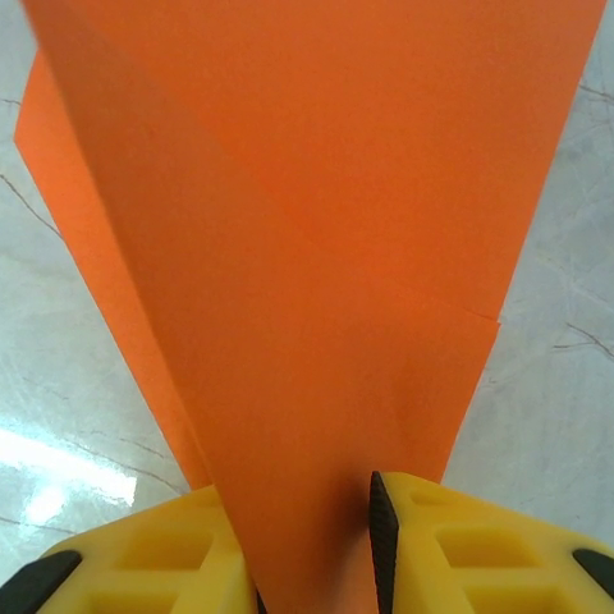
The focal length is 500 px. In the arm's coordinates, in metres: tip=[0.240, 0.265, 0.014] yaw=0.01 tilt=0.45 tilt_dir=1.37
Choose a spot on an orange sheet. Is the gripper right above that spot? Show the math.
Orange sheet: at (292, 188)
Going straight down, the gripper lands at: (324, 498)
Offset right in the picture ~ -0.005 m
Offset up in the picture ~ 0.057 m
Picture right, in the arm's axes = (cos(yaw), sin(yaw)) = (cos(0.01), sin(0.01)) = (1.000, 0.010)
Picture up, in the arm's axes = (-sin(yaw), cos(yaw)) = (-0.010, 1.000)
Move = offset right * picture right + offset up * picture up = -0.005 * (1.000, 0.010) + 0.057 * (-0.010, 1.000) = (-0.006, 0.057) m
Target = tip + move = (0.240, 0.265) + (-0.006, 0.057) = (0.234, 0.322) m
Length of the move = sqrt((-0.006)**2 + 0.057**2) = 0.057 m
Lined up (within 0.02 m)? 0.057 >= 0.02, so no
